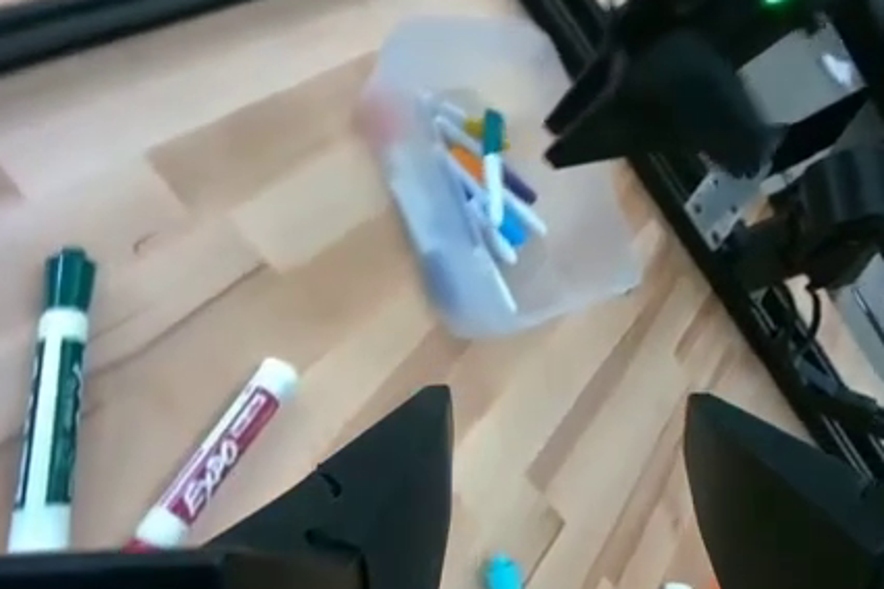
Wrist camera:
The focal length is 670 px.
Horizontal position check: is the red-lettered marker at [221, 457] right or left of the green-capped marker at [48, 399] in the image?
right
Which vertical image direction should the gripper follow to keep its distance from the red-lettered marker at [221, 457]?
up
